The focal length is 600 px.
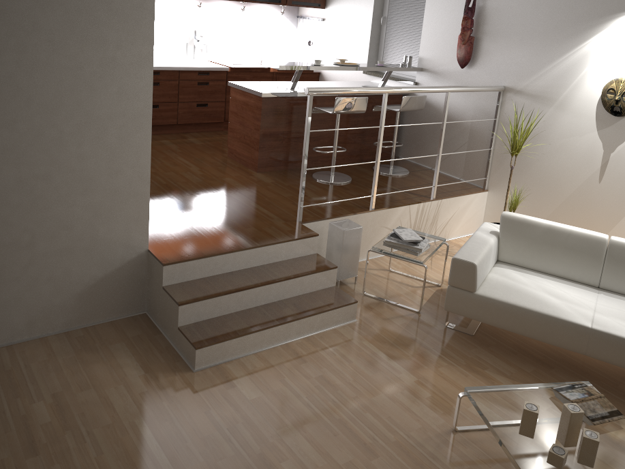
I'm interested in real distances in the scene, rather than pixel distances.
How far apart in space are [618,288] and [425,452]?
1909 millimetres

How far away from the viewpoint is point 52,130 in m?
3.33

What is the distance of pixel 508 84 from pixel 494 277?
227 centimetres

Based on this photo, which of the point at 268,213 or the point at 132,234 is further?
the point at 268,213

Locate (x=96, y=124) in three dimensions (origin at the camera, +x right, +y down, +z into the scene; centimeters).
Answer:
(-127, -64, 346)

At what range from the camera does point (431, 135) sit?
6.43m

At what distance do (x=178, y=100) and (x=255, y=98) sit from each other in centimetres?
162

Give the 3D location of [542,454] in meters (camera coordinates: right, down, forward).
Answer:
(1.03, 0.97, 2.83)

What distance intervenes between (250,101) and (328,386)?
312 cm

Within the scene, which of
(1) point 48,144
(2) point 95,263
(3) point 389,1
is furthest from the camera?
(3) point 389,1

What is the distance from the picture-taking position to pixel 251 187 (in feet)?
17.6

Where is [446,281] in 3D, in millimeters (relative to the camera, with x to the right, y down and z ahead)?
(1091, 378, 4970)

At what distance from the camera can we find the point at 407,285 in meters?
4.84

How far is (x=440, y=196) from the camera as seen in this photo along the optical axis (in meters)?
5.60

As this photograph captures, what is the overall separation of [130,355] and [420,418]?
1.70m

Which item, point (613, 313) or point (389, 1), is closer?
point (613, 313)

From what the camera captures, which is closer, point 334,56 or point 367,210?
point 367,210

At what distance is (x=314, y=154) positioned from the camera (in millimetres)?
6132

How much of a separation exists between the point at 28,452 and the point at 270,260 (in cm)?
188

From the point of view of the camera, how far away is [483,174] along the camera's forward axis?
597 centimetres

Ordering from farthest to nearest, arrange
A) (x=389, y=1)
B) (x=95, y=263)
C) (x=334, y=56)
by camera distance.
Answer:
(x=334, y=56) > (x=389, y=1) > (x=95, y=263)

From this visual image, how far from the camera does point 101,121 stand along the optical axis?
347cm

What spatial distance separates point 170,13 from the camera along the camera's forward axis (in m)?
7.01
